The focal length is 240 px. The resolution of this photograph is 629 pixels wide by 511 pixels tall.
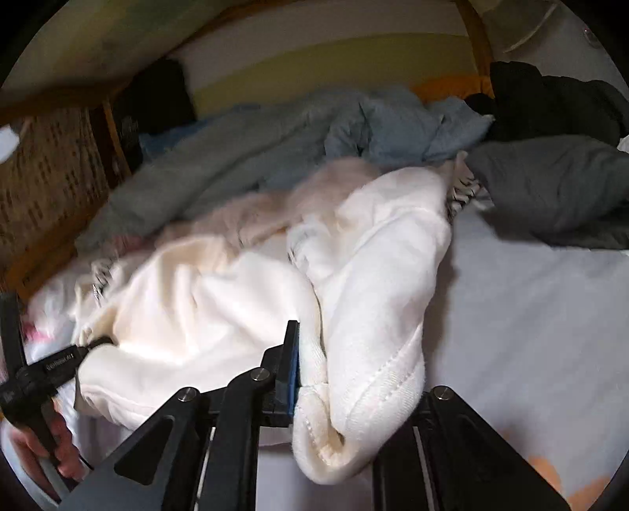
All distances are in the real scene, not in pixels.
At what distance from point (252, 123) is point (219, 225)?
422mm

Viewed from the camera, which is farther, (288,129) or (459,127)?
(288,129)

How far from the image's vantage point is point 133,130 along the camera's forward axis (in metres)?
0.89

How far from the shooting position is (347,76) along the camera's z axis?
0.83m

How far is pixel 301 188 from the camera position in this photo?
16.93 inches

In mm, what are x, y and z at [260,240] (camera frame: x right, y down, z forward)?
(-90, -39, 404)

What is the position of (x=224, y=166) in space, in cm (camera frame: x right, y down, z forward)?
(-26.8, -29.6, 65.6)

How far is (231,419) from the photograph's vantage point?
5.6 centimetres

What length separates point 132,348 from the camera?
0.587 feet

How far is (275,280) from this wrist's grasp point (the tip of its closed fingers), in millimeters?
64

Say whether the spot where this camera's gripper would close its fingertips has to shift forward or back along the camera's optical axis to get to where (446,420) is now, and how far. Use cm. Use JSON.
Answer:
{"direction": "back", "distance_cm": 7.7}

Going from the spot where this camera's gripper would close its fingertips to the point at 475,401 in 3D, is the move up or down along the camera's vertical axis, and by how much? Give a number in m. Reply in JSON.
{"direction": "down", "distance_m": 0.049}

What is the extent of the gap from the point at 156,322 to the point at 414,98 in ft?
3.01

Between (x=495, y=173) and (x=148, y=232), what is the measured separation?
956 mm

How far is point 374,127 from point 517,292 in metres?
0.62

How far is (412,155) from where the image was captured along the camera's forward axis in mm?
574

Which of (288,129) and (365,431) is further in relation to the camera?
(288,129)

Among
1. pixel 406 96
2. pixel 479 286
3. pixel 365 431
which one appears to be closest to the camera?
pixel 365 431

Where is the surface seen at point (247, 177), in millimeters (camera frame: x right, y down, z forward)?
(-193, -252, 662)

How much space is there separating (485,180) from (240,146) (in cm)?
66.6

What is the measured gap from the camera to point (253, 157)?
661 millimetres

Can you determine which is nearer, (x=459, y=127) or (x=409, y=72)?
(x=459, y=127)

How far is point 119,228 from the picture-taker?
27.49 inches

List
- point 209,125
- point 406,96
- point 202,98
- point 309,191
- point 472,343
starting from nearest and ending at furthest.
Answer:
point 472,343, point 309,191, point 406,96, point 209,125, point 202,98

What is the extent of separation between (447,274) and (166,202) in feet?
2.63

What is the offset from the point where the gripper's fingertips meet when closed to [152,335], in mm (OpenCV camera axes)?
(-151, 31, 54)

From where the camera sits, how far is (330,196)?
0.38 meters
